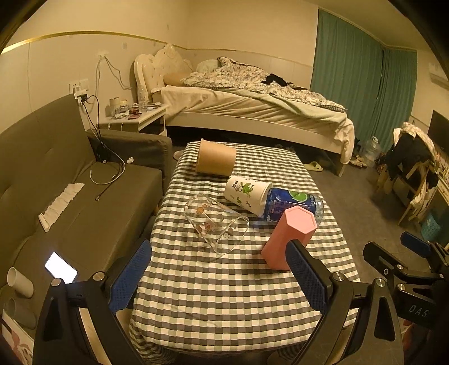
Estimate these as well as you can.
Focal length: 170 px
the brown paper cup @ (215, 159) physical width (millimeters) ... 87
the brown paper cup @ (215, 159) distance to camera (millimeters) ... 390
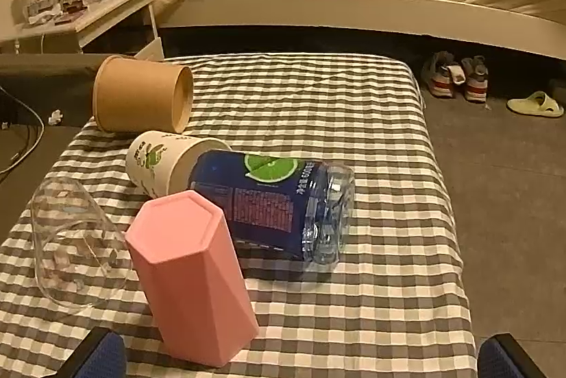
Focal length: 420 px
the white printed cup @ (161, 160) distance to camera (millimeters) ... 305
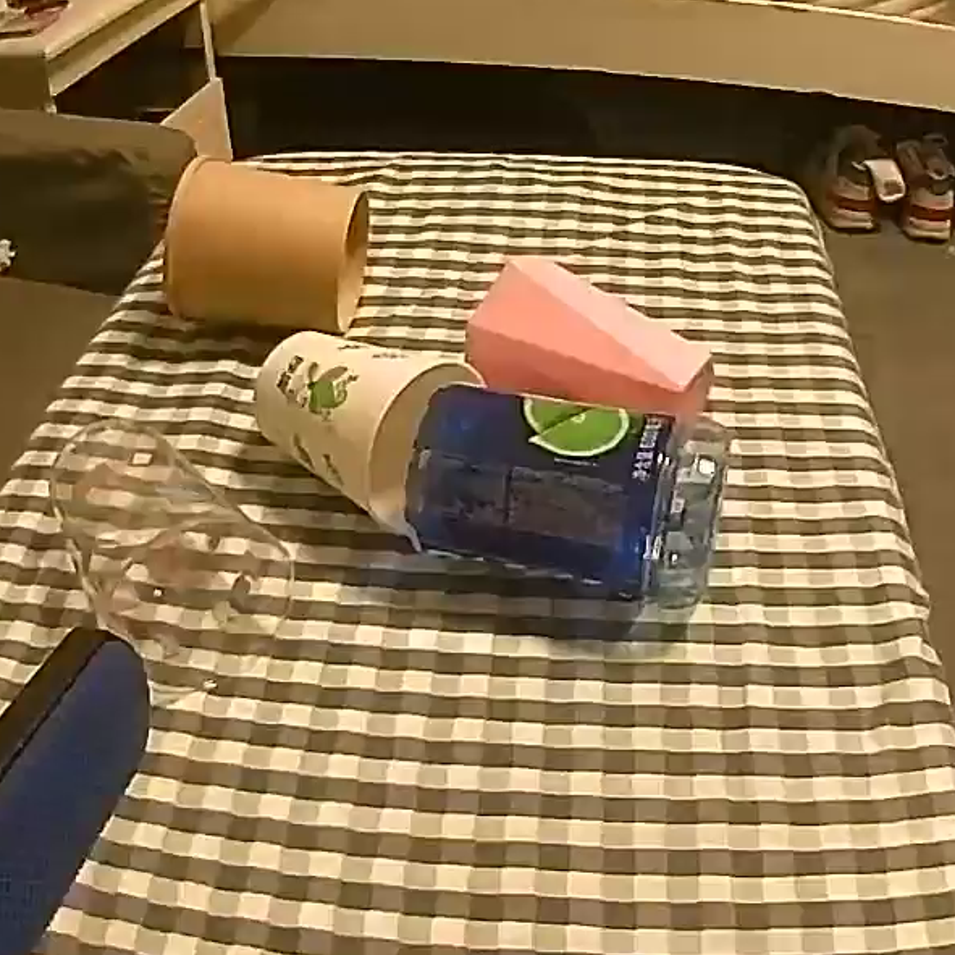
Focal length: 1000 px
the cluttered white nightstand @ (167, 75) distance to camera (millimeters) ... 1469
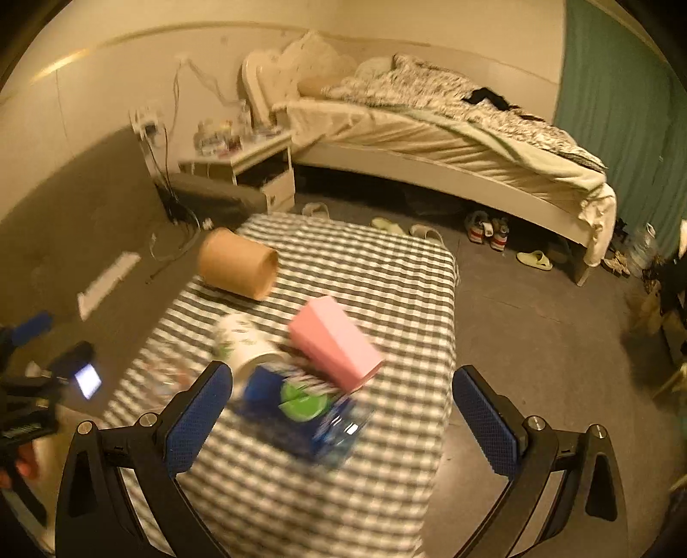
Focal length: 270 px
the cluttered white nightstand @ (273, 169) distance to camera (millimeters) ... 1293
